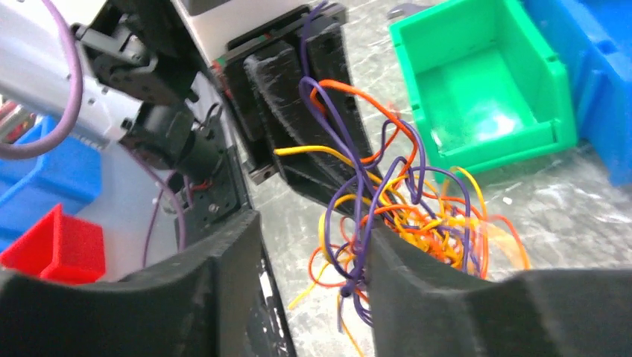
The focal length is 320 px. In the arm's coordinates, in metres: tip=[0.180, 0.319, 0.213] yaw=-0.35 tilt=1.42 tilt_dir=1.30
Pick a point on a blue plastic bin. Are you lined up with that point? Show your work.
Blue plastic bin: pixel (584, 26)
Where the gripper would land if lowered vertically: (408, 294)
Offset right in the image ≈ 0.170 m
Offset up in the image ≈ 0.148 m
Image right, in the arm's axes = (cos(yaw), sin(yaw)) = (cos(-0.35), sin(-0.35)) = (0.939, -0.343)
Image up, in the arm's axes = (-sin(yaw), cos(yaw)) = (0.343, 0.939)
Move = offset right × image right + offset up × image up = 0.170 × (0.939, -0.343) + 0.148 × (0.343, 0.939) = (0.210, 0.081) m
Goal = tip + move = (0.180, 0.319) + (0.210, 0.081) = (0.390, 0.400) m
Distance to move = √(0.210² + 0.081²) = 0.225 m
Lined up (within 0.02 m)? 0.225 ≥ 0.02, so no
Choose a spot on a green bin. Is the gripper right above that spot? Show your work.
Green bin: pixel (486, 77)
Where the gripper would land if lowered vertically: (408, 294)
Offset right in the image ≈ 0.121 m
Offset up in the image ≈ 0.226 m
Image right, in the arm's axes = (cos(yaw), sin(yaw)) = (cos(-0.35), sin(-0.35)) = (0.939, -0.343)
Image up, in the arm's axes = (-sin(yaw), cos(yaw)) = (0.343, 0.939)
Move = offset right × image right + offset up × image up = 0.121 × (0.939, -0.343) + 0.226 × (0.343, 0.939) = (0.191, 0.171) m
Goal = tip + move = (0.180, 0.319) + (0.191, 0.171) = (0.371, 0.490) m
Distance to move = √(0.191² + 0.171²) = 0.256 m
Lined up (within 0.02 m)? 0.256 ≥ 0.02, so no
